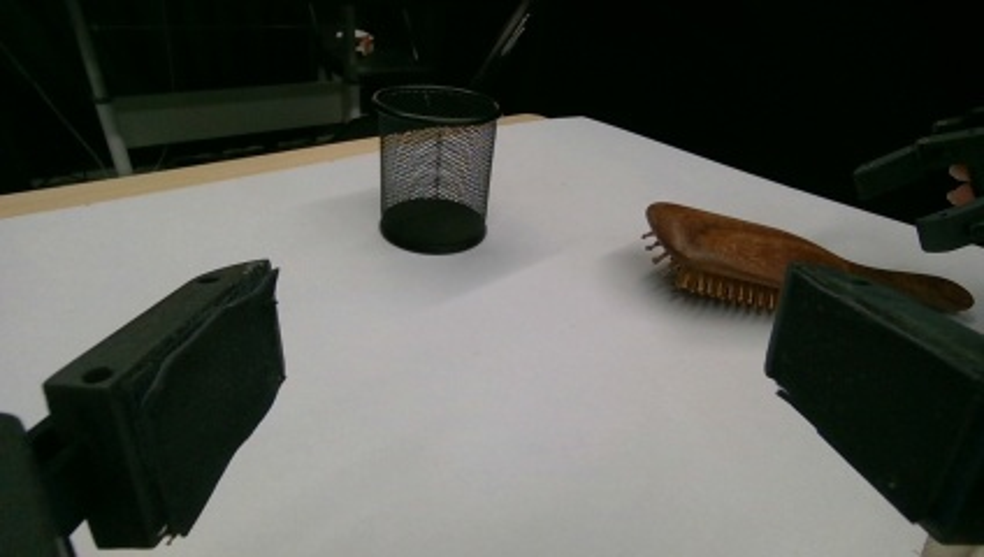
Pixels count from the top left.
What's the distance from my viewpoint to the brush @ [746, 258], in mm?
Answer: Around 311 millimetres.
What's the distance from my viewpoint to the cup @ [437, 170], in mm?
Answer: Around 333 millimetres.
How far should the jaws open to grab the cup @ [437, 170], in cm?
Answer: Around 7.5 centimetres.
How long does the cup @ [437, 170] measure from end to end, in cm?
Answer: Around 12.8 centimetres.
